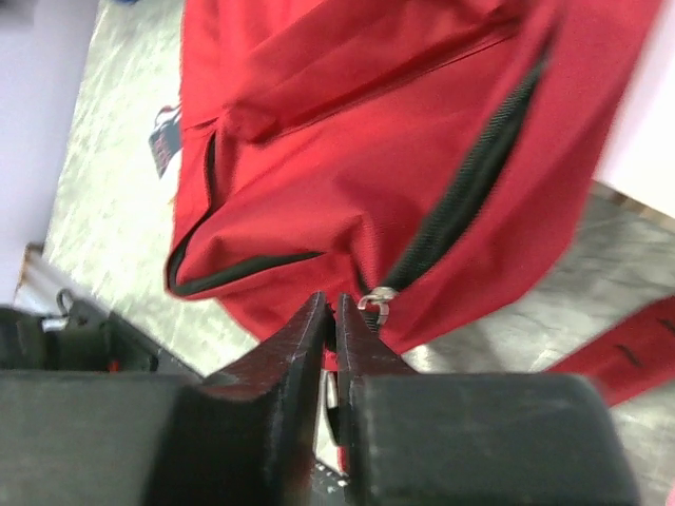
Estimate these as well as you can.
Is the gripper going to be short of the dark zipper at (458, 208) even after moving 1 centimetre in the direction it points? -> Yes
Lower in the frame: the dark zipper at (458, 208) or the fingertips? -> The fingertips are lower in the frame.
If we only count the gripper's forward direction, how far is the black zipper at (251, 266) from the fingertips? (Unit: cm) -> Looking down the gripper's axis, the fingertips are behind the black zipper at (251, 266) by 7.0 centimetres.
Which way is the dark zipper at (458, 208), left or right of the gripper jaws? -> With the gripper as reference, the dark zipper at (458, 208) sits to the right.
